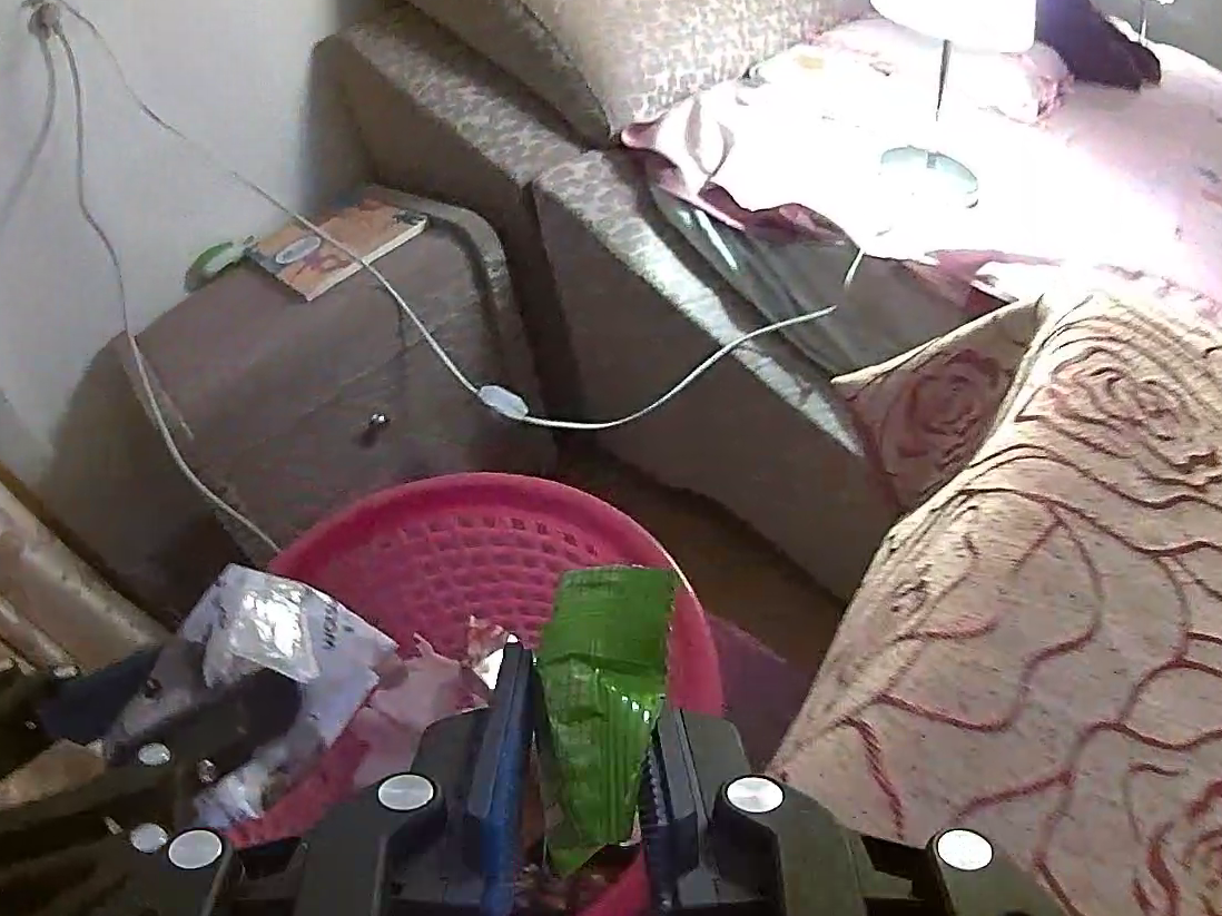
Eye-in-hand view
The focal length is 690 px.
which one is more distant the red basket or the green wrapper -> Of the red basket and the green wrapper, the more remote from the camera is the red basket.
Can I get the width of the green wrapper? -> A gripper closing on the green wrapper needs an opening of about 0.016 metres.
